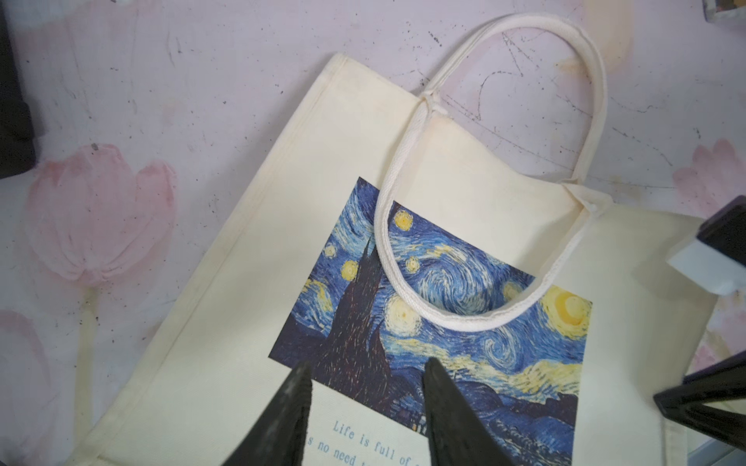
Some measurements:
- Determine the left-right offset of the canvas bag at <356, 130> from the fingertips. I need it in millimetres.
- Left: 11 millimetres.
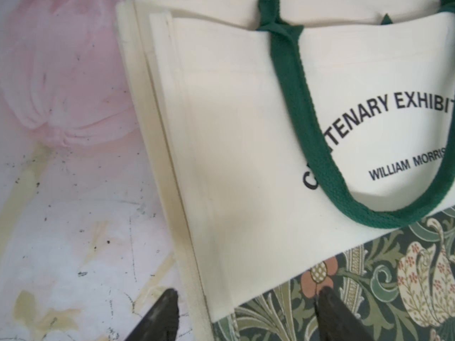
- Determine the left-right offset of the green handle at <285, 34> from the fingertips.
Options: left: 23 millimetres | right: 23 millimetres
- right: 23 millimetres
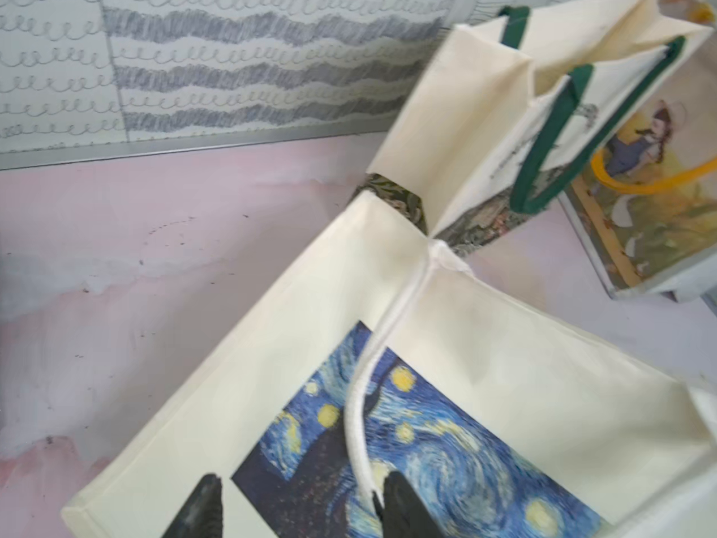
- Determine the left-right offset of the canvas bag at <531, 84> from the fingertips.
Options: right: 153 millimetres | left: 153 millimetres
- right: 153 millimetres
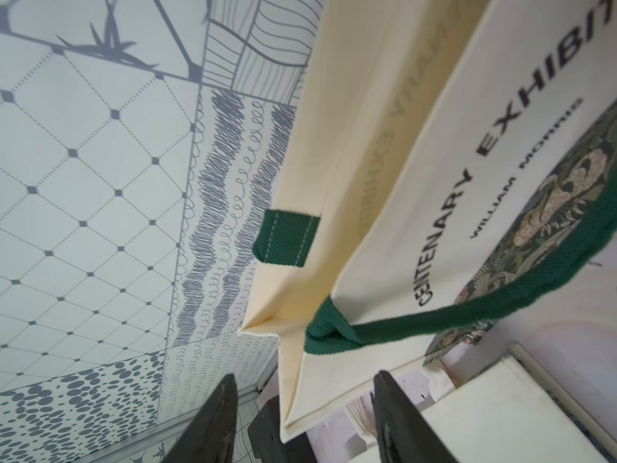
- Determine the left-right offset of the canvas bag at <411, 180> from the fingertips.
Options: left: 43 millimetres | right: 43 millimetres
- right: 43 millimetres
